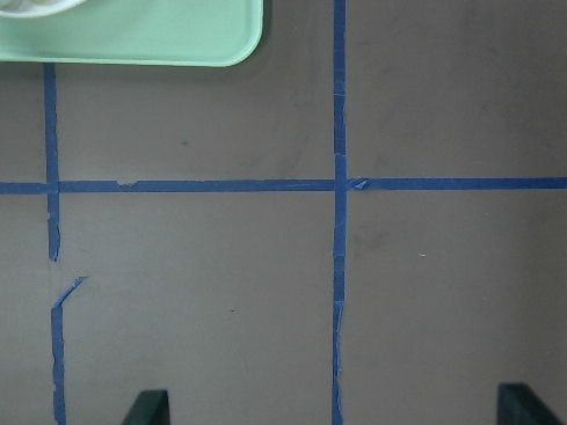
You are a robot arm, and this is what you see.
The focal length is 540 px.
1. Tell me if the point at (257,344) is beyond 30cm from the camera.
Yes
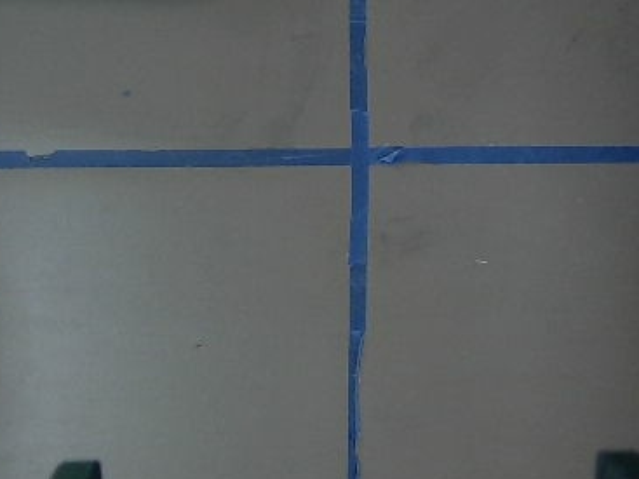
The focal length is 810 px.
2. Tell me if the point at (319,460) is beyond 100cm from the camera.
No
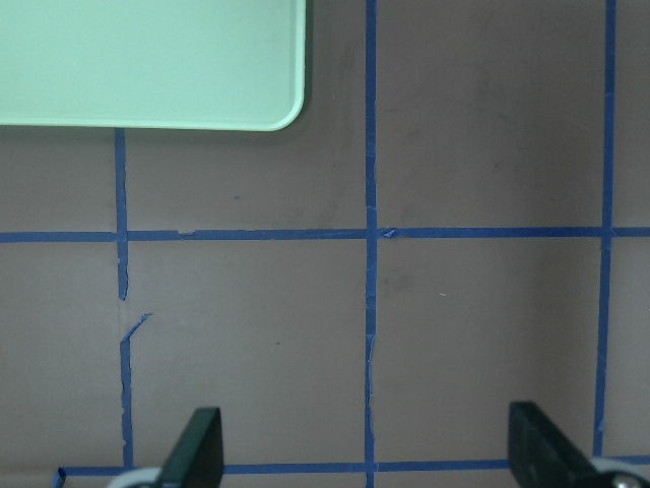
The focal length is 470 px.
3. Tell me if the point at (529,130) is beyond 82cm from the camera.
No
